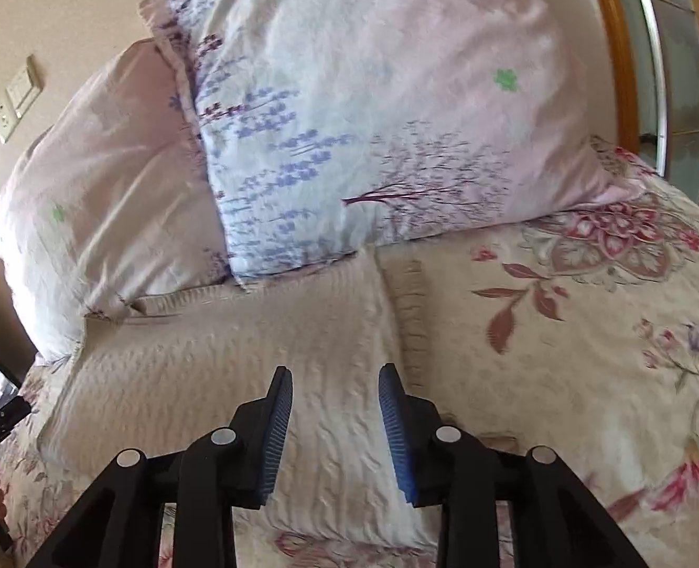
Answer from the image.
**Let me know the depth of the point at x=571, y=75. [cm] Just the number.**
20.6

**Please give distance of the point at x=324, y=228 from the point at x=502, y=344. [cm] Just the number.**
17.3

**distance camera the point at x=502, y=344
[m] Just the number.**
0.190

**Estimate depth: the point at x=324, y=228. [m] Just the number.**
0.279

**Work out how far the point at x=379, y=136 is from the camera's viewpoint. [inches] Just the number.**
9.3

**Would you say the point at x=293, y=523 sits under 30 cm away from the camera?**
yes

